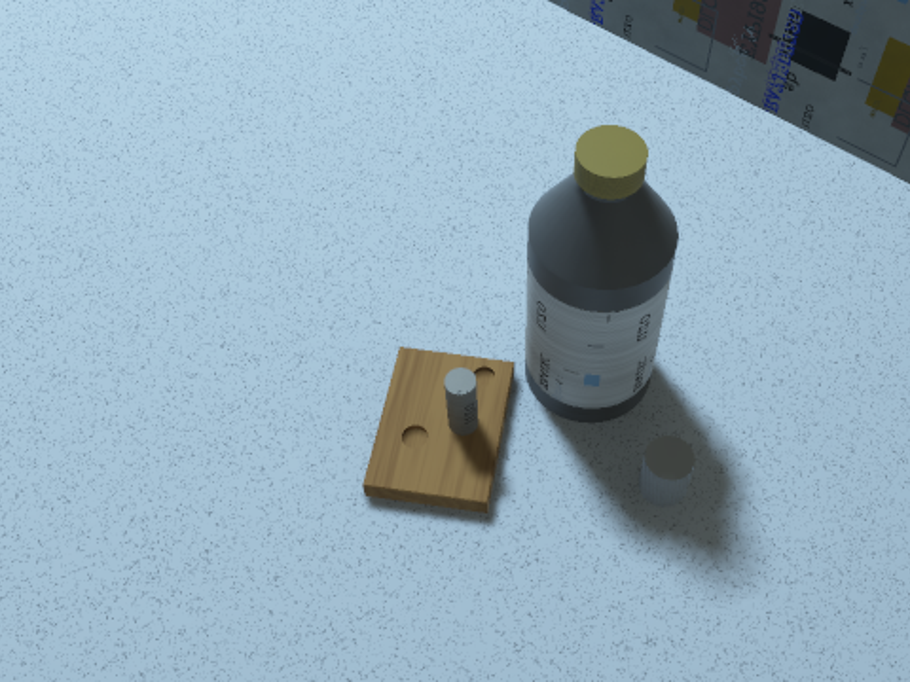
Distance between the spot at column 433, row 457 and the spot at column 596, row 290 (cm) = 13
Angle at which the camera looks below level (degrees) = 55
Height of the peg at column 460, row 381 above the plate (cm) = 4
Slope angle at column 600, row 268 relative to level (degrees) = 57
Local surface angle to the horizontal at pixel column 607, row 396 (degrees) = 90
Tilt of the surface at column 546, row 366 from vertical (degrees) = 0
